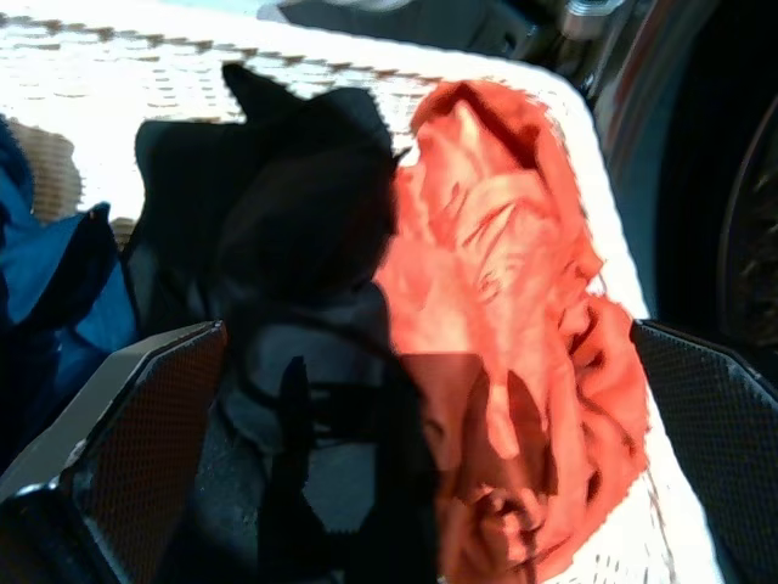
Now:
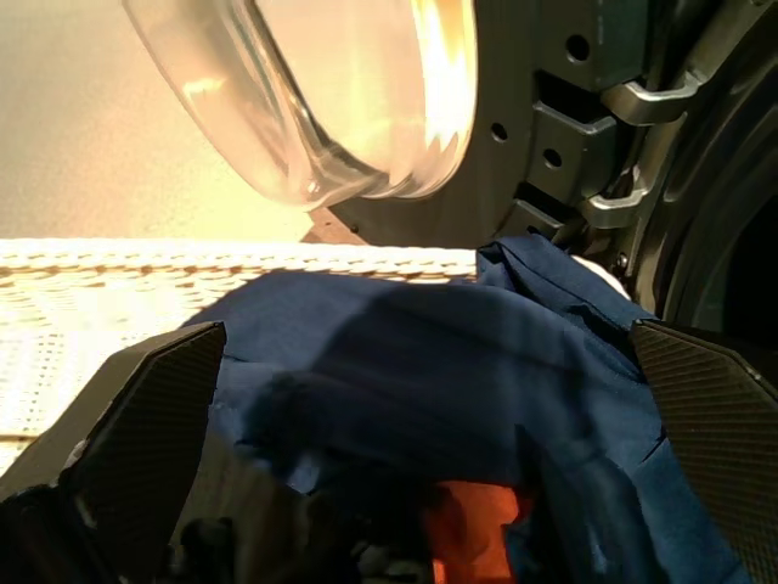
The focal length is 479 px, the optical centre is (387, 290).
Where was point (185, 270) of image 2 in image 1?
[148, 40]
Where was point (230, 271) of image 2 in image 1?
[198, 47]
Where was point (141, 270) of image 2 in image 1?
[100, 32]
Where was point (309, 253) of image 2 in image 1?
[284, 32]
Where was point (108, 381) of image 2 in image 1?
on the gripper
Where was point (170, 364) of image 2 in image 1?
on the gripper
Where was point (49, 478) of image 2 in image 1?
on the gripper
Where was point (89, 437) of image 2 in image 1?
on the gripper
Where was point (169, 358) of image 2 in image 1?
on the gripper
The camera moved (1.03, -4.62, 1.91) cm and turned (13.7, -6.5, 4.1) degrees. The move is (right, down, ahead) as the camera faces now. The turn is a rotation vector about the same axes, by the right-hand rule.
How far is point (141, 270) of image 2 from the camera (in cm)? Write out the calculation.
In image 1: (100, 32)
Lens distortion: small
With the camera's turn undone = (100, 32) rotated by (-13.7, 6.5, -4.1) degrees = (178, 191)
Shift in y = 191 - 270 = -79 px
Pixels from centre = 191 - 290 = -99 px
Depth = (focal length · move down - pixels from centre · move ahead) / shift = (479 · (-4.62) - (-99) · 1.91) / (-79) = (-2212.98 - (-189.09)) / (-79) = -2023.89 / (-79) = 25.6 cm
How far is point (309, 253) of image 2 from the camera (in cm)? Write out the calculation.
In image 1: (284, 32)
Lens distortion: small
With the camera's turn undone = (284, 32) rotated by (-13.7, 6.5, -4.1) degrees = (334, 173)
Shift in y = 173 - 253 = -80 px
Pixels from centre = 173 - 290 = -117 px
Depth = (focal length · move down - pixels from centre · move ahead) / shift = (479 · (-4.62) - (-117) · 1.91) / (-80) = (-2212.98 - (-223.47)) / (-80) = -1989.51 / (-80) = 24.9 cm
